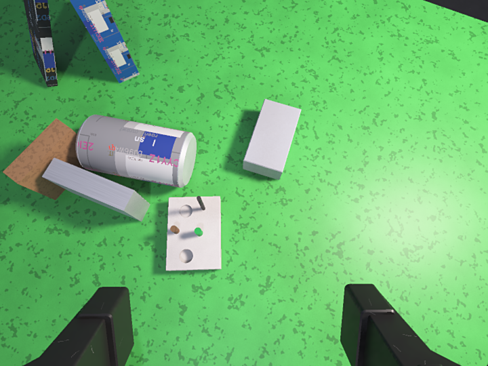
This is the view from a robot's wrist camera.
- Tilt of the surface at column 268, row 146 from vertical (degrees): 90
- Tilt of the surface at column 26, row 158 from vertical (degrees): 90
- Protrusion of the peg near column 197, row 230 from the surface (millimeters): 19
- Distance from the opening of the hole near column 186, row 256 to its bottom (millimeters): 9
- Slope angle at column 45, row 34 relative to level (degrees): 90
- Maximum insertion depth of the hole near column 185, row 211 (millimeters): 3
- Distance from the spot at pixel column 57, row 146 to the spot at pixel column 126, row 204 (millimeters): 101
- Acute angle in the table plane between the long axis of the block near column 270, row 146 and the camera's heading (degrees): 13
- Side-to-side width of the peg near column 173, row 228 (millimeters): 7
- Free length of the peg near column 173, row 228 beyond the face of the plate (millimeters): 17
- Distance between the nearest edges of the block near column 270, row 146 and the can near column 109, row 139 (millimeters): 61
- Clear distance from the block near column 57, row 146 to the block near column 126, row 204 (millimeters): 5
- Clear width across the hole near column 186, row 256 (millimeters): 16
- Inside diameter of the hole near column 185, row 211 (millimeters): 15
